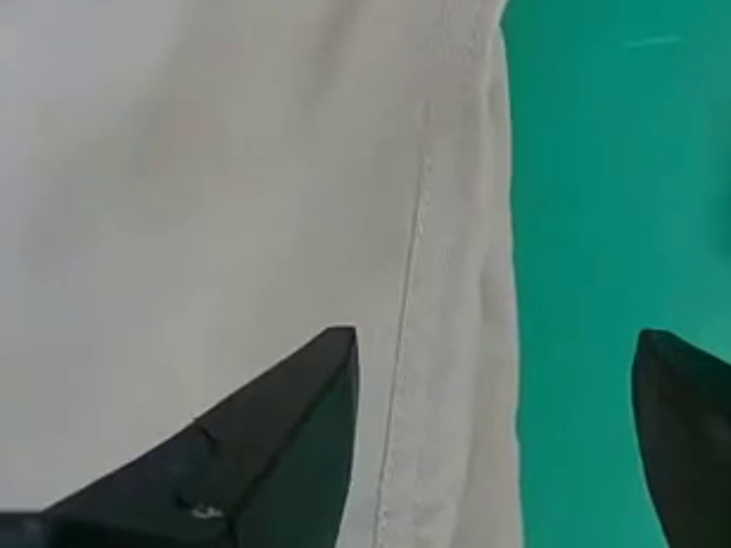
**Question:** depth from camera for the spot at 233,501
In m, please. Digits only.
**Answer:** 0.062

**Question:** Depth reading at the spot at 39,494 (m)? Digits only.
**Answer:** 0.156

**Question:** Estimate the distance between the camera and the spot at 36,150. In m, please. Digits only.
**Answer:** 0.158

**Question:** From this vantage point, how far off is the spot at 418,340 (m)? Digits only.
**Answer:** 0.176

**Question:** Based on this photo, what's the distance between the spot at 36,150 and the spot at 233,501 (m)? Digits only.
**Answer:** 0.120

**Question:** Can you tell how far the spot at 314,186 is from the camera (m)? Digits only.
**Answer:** 0.176

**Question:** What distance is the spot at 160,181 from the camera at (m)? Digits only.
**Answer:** 0.166

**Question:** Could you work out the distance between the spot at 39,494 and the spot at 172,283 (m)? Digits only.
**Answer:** 0.048

